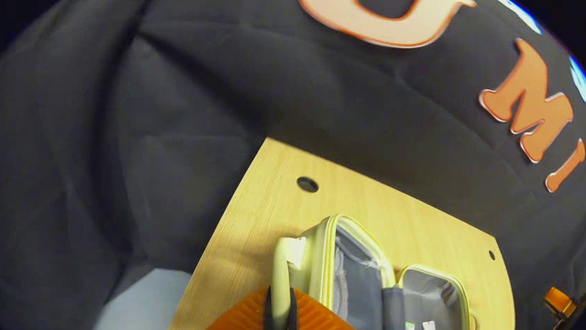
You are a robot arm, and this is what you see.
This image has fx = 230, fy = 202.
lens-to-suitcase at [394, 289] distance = 288 millimetres.
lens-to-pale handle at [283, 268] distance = 146 millimetres.
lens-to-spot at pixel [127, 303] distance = 628 millimetres.
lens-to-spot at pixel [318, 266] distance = 164 millimetres.
